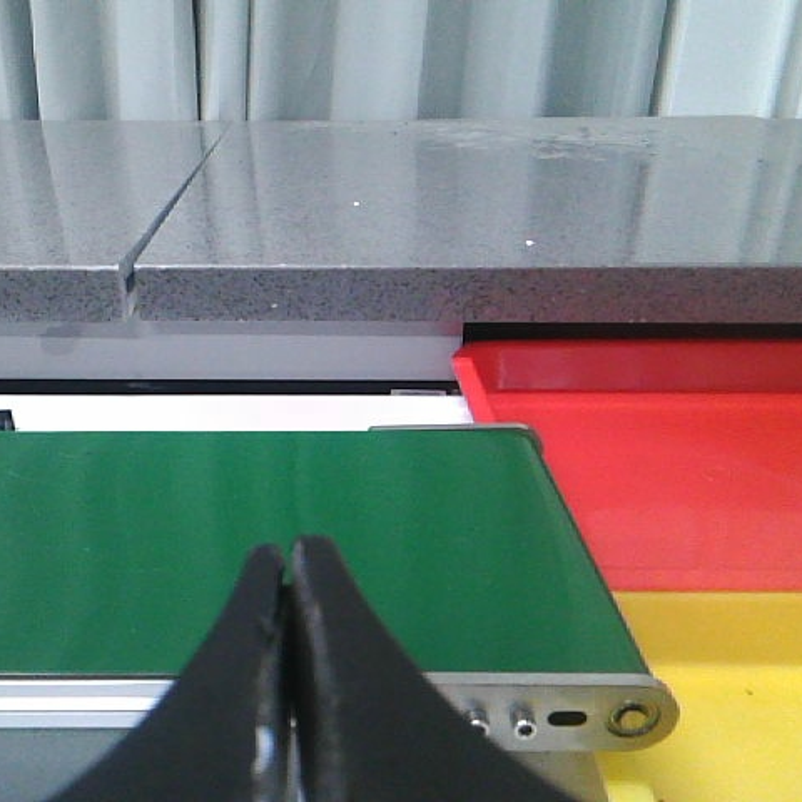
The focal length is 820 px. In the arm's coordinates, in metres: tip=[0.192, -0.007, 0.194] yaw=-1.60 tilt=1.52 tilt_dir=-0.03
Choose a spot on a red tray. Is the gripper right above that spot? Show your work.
Red tray: at (682, 446)
Going straight down, the gripper lands: below the image
Gap right in the image ≈ 0.235 m
Gap up in the image ≈ 0.347 m
Image right, in the arm's axes = (cos(yaw), sin(yaw)) = (cos(-1.60), sin(-1.60)) = (-0.029, -1.000)
Image up, in the arm's axes = (-sin(yaw), cos(yaw)) = (1.000, -0.029)
Move = gap right × image right + gap up × image up = 0.235 × (-0.029, -1.000) + 0.347 × (1.000, -0.029) = (0.340, -0.245) m
Goal = tip + move = (0.192, -0.007) + (0.340, -0.245) = (0.532, -0.252) m
Distance to move = √(0.340² + (-0.245)²) = 0.419 m
Lined up (within 0.02 m)? 0.419 ≥ 0.02, so no
